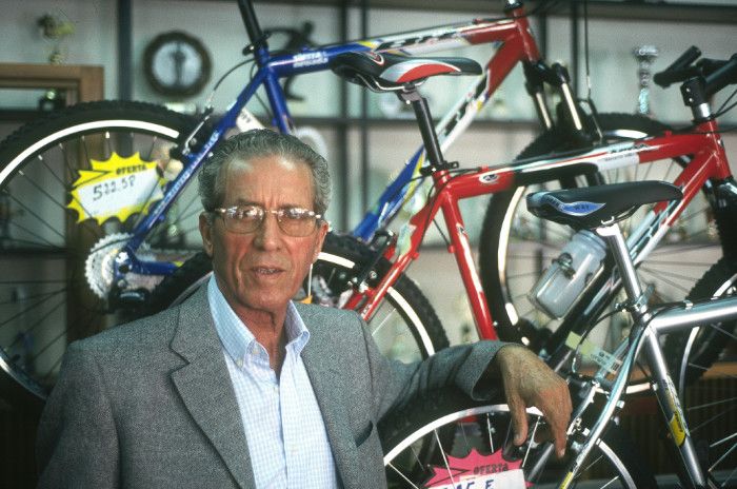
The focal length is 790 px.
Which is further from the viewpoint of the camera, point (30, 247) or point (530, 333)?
point (30, 247)

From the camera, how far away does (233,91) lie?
11.3ft

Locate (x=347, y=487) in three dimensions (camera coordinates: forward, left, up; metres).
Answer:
(1.25, 0.03, -0.38)

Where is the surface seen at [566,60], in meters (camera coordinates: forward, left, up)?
(3.80, -0.95, 0.88)

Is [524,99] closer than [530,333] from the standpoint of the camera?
No

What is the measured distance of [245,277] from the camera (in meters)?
1.21

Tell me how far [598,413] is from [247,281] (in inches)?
29.1

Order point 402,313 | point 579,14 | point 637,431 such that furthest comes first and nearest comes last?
point 579,14, point 637,431, point 402,313

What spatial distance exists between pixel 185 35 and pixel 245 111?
1353 millimetres

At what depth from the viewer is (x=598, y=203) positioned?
1479 millimetres

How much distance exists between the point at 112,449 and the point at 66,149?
1.39 m

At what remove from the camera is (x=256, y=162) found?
122 centimetres

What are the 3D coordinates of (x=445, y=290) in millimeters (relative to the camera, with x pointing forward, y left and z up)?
(3770, -368, -218)

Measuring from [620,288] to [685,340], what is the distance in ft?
0.83

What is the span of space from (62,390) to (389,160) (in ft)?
9.07

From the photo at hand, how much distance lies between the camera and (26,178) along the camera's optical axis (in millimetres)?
3137

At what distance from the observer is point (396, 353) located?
328 cm

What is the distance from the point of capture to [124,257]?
6.51 ft

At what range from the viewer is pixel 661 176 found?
3.64m

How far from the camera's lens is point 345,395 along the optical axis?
1.34m

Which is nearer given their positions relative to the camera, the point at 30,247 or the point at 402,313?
the point at 402,313

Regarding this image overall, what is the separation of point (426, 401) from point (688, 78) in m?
1.19

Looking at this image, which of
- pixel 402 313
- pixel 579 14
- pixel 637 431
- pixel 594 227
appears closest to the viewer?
pixel 594 227
